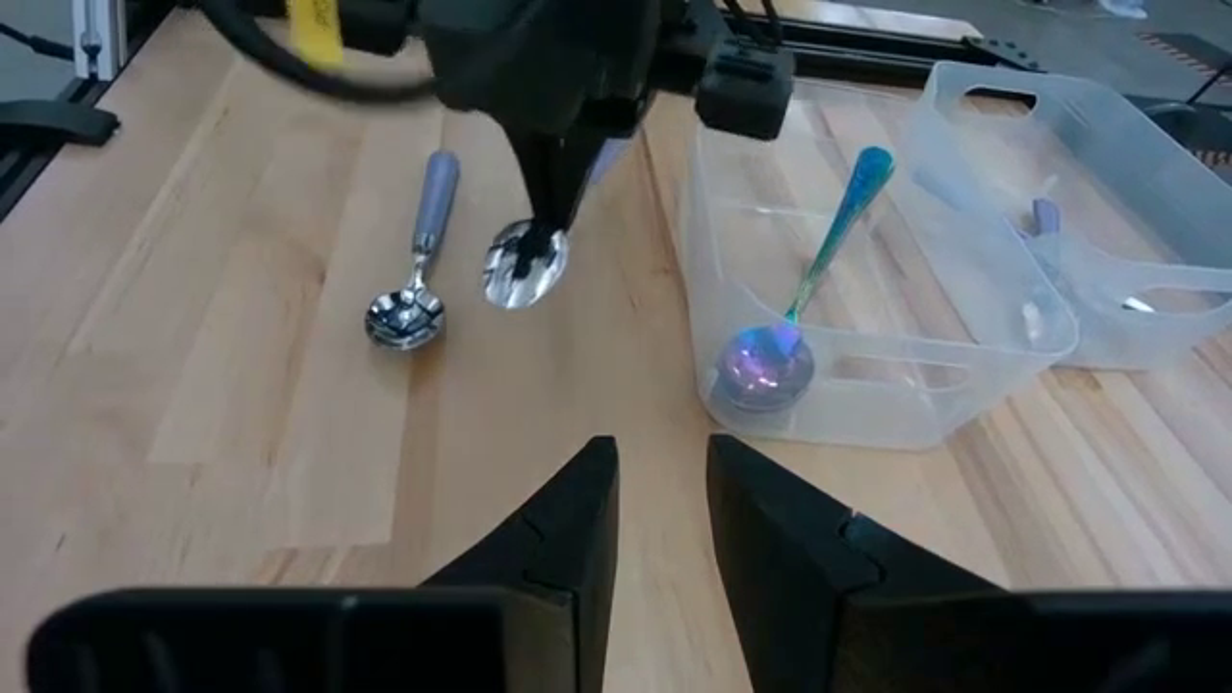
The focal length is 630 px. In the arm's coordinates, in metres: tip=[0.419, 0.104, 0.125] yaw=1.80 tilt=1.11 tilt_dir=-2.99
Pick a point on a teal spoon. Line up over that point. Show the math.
Teal spoon: at (809, 289)
Going straight down, the gripper lands at: (583, 677)
Gap right in the image ≈ 0.120 m
Gap up in the image ≈ 0.201 m
Image right, in the arm's axes = (cos(yaw), sin(yaw)) = (cos(1.80), sin(1.80)) = (-0.227, 0.974)
Image up, in the arm's axes = (-sin(yaw), cos(yaw)) = (-0.974, -0.227)
Move = gap right × image right + gap up × image up = 0.120 × (-0.227, 0.974) + 0.201 × (-0.974, -0.227) = (-0.223, 0.071) m
New position = tip + move = (0.419, 0.104) + (-0.223, 0.071) = (0.196, 0.175) m
Length of the move = √((-0.223)² + 0.071²) = 0.234 m
Already lined up (within 0.02 m)? 0.234 ≥ 0.02, so no
